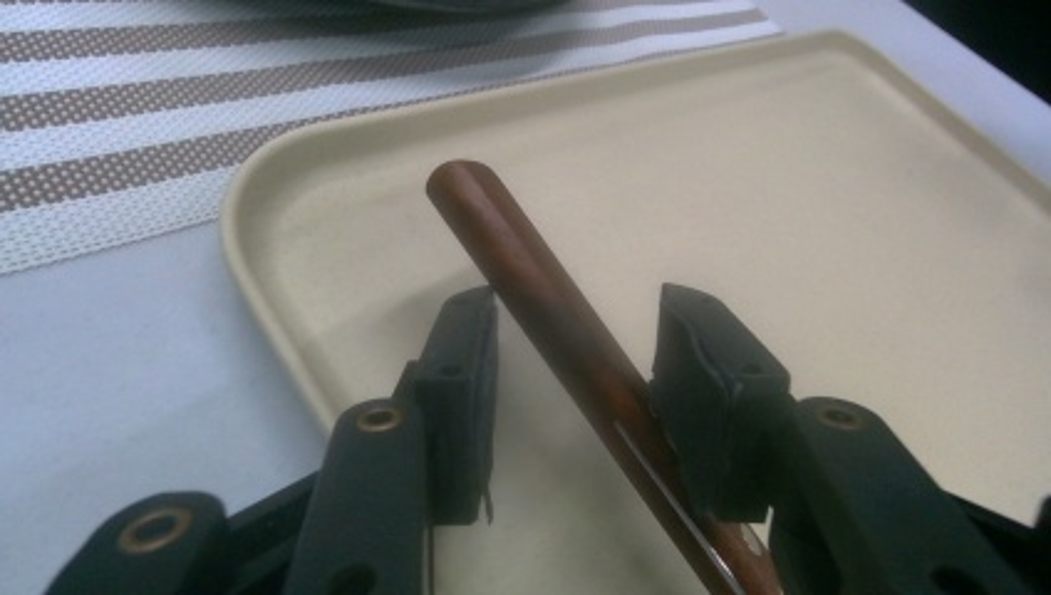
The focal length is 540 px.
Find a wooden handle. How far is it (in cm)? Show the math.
Location: (549, 306)
Edges: (579, 401), (631, 363)
Apparent size = sqrt((631 - 579)**2 + (401 - 363)**2) = 64 px
Physical size ~ 1.1 cm
Depth = focal length * physical size / apparent size = 540 * 1.1 / 64 = 9.3 cm
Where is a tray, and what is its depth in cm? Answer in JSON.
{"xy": [757, 172], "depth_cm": 21.7}
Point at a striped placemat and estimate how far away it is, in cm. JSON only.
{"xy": [152, 85], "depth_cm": 13.9}
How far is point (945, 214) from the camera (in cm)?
25.7
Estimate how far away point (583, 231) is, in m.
0.162
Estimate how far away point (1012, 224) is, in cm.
27.7
